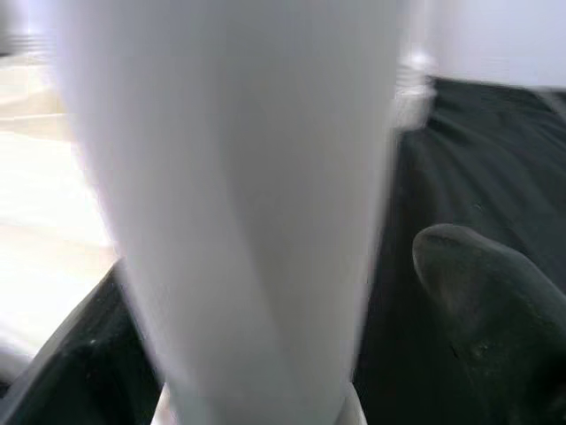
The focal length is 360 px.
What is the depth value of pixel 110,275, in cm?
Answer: 7.0 cm
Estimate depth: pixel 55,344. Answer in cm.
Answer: 5.9 cm
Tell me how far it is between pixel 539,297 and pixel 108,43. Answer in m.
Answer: 0.114 m
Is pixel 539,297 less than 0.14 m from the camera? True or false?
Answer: true
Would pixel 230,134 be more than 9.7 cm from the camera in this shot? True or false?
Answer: false
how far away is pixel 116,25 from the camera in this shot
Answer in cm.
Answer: 8.9 cm
